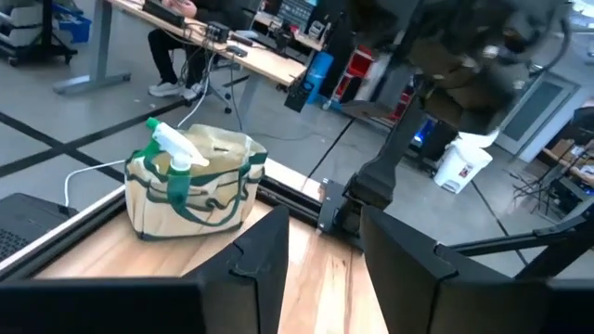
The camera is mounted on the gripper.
Input: How far left or right should I steer the arm to line up with the green-and-white spray bottle at (x=170, y=148)? Answer in a sentence.
Output: For the fingers to line up with the green-and-white spray bottle at (x=170, y=148), the hand should shift 18.3 centimeters left.
Input: If we only count the gripper's forward direction, how far is the green-and-white spray bottle at (x=170, y=148) from the fingertips? Answer in a sentence.
Output: The forward offset of the green-and-white spray bottle at (x=170, y=148) from the gripper's fingertips along the tool axis is 28.8 centimeters.
